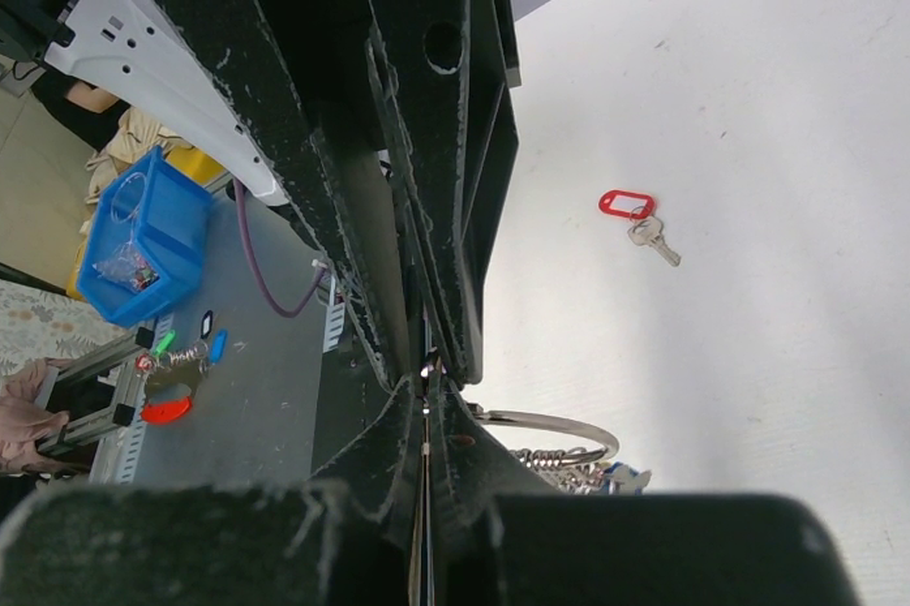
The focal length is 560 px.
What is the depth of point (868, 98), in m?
0.38
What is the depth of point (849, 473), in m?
0.30
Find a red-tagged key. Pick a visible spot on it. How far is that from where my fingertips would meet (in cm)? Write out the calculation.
Where the fingertips would meet: at (427, 385), depth: about 14.9 cm
Red-tagged key: at (644, 209), depth: about 44.8 cm
Ahead = object depth - fingertip depth = 44.8 - 14.9 = 29.9 cm
Right of the fingertips: about 17.0 cm
Down from the fingertips: about -10.4 cm
Total distance = sqrt(ahead^2 + right^2 + down^2) = sqrt(29.9^2 + 17.0^2 + (-10.4)^2) = 35.9 cm
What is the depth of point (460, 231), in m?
0.14
